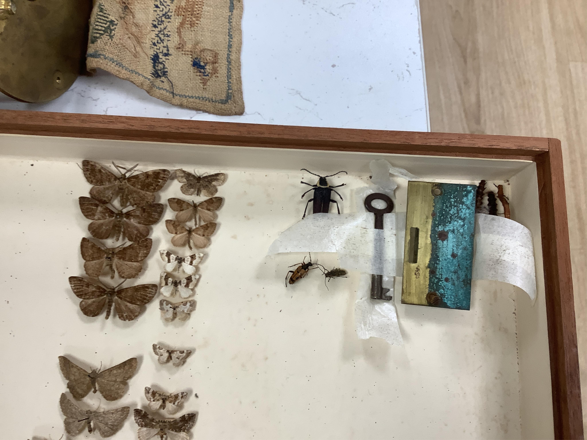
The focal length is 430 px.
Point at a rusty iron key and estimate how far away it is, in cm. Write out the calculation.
Pixel: (378, 225)
Endpoints: (378, 192), (380, 298)
Size in pixels = sqrt((380 - 378)**2 + (298 - 192)**2) = 106 px
True size ~ 5.5 cm
Depth = focal length * true size / size in pixels = 430 * 5.5 / 106 = 22.3 cm
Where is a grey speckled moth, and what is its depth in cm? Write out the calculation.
Pixel: (98, 379)
Endpoints: (63, 376), (134, 375)
Size in pixels = sqrt((134 - 63)**2 + (376 - 375)**2) = 71 px
True size ~ 3.6 cm
Depth = focal length * true size / size in pixels = 430 * 3.6 / 71 = 21.8 cm
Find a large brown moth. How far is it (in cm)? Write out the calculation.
Pixel: (124, 183)
Endpoints: (86, 179), (161, 187)
Size in pixels = sqrt((161 - 86)**2 + (187 - 179)**2) = 75 px
True size ~ 4.0 cm
Depth = focal length * true size / size in pixels = 430 * 4.0 / 75 = 22.9 cm
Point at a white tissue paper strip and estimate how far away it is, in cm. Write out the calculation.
Pixel: (504, 253)
Endpoints: (478, 214), (535, 300)
Size in pixels = sqrt((535 - 478)**2 + (300 - 214)**2) = 103 px
True size ~ 5.0 cm
Depth = focal length * true size / size in pixels = 430 * 5.0 / 103 = 20.9 cm
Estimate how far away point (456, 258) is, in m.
0.212
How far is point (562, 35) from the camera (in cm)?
29.4
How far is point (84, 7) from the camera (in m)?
0.250
